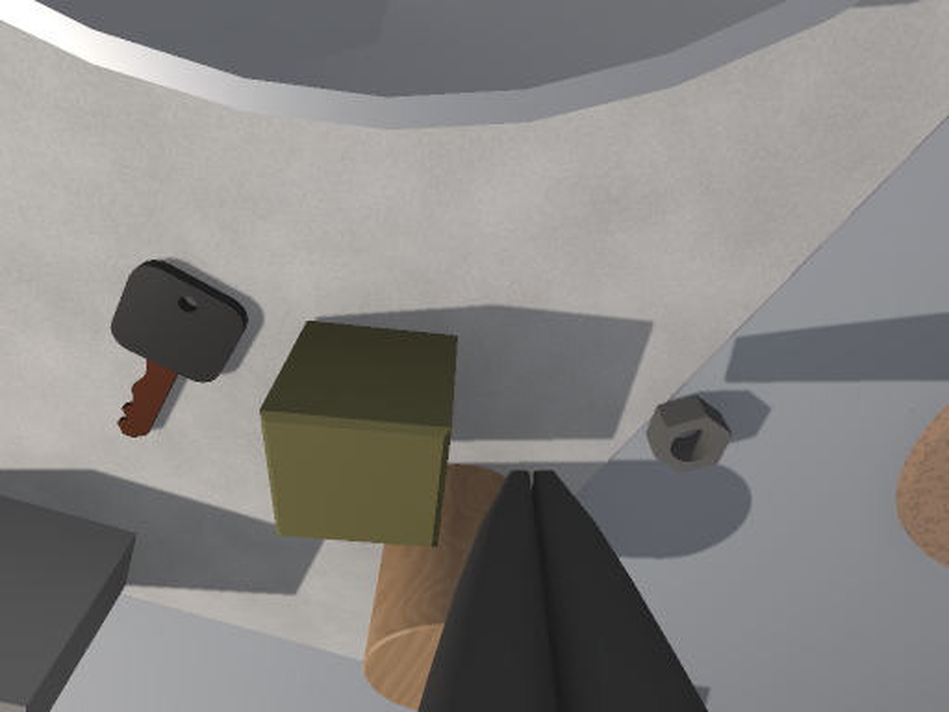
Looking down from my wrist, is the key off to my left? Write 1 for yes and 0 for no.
1
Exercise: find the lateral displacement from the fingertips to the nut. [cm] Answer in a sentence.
The side offset from the fingertips to the nut works out to 4.5 centimetres to the right.
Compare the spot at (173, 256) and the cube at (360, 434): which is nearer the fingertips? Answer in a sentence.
Among the spot at (173, 256) and the cube at (360, 434), the end effector's fingertips are closer to the cube at (360, 434).
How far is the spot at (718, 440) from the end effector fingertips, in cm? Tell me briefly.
Distance from the fingertips to the spot at (718, 440): 5.7 centimetres.
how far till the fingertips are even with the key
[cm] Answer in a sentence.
Counting only the direction the gripper points, the key is ahead of the jaw tips by 3.4 centimetres.
